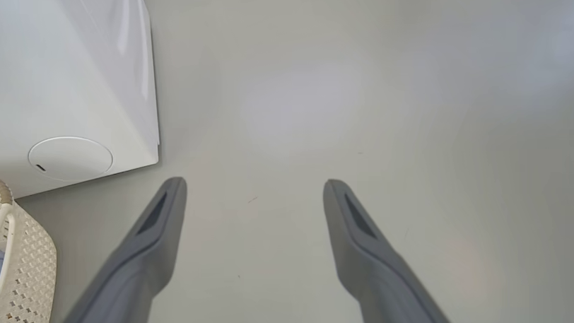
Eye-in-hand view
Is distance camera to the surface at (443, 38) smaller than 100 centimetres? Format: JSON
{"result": true}
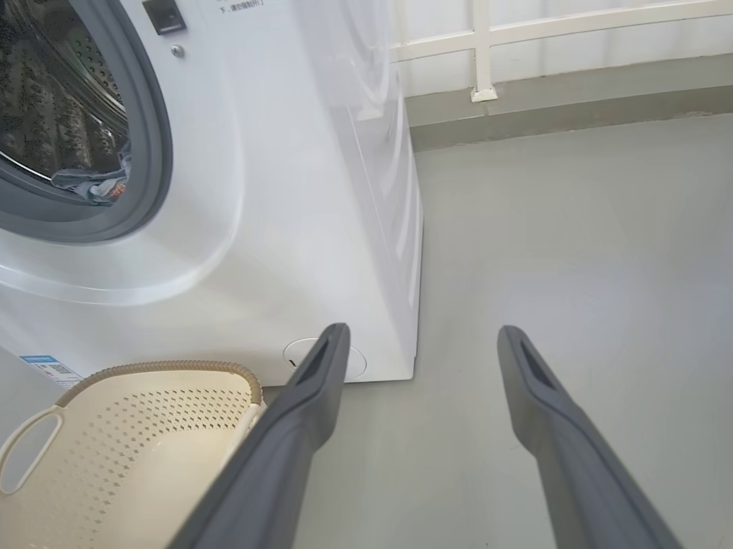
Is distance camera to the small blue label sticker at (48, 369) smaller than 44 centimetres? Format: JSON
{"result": false}
